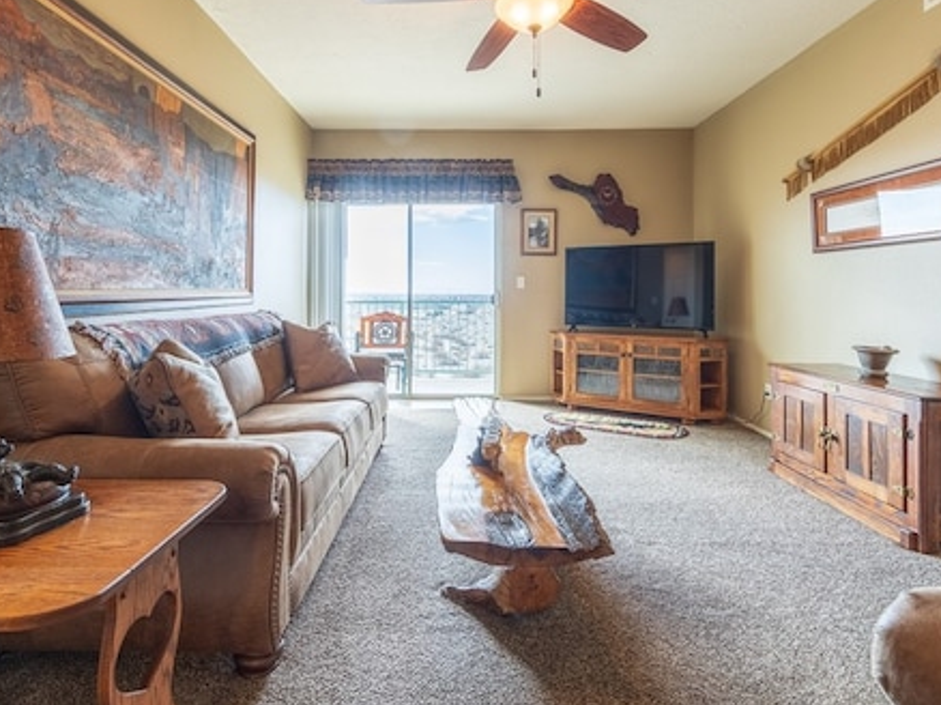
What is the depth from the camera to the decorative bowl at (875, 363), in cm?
252.1
